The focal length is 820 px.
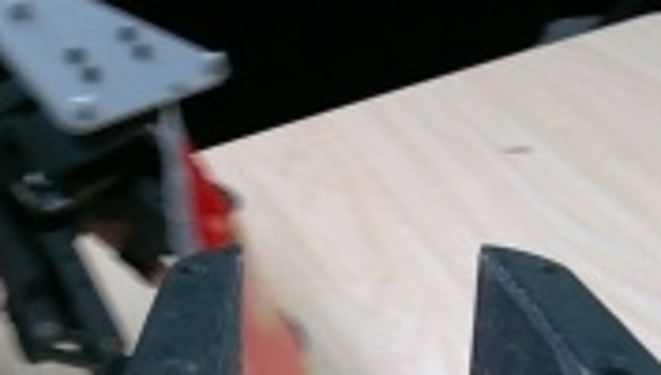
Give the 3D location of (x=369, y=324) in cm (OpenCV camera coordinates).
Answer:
(2.0, 7.2, 42.5)

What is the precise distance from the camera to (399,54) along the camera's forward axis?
1.460 metres

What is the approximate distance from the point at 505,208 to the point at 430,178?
0.055 m

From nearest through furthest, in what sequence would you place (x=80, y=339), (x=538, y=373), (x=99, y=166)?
(x=538, y=373)
(x=80, y=339)
(x=99, y=166)

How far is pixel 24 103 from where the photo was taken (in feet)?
0.876

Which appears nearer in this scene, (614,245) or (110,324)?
(110,324)

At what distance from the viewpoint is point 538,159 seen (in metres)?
0.527

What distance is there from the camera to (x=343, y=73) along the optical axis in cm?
141.0

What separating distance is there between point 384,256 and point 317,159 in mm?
110

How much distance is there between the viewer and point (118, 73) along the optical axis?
25.9 cm

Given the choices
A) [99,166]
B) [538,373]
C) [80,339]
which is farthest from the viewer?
[99,166]

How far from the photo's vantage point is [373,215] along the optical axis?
0.498 metres

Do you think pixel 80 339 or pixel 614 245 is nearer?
pixel 80 339

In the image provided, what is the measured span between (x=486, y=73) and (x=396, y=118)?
87 mm

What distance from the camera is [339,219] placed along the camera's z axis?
496 mm

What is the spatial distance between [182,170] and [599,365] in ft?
0.773

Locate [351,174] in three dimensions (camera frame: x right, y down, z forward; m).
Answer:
(0.013, -0.008, 0.533)

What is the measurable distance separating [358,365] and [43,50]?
0.741 ft

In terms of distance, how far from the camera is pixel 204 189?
0.304 meters

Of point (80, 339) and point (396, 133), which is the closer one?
point (80, 339)

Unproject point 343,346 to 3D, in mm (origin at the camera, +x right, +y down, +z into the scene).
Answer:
(6, 82, 413)

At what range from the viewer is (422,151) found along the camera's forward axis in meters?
0.547

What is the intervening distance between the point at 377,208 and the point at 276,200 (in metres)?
0.065
